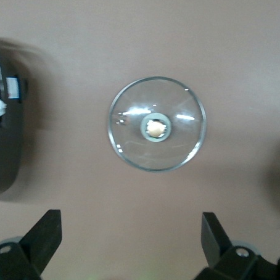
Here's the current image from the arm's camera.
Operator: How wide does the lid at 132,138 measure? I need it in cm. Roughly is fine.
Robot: ~24cm.
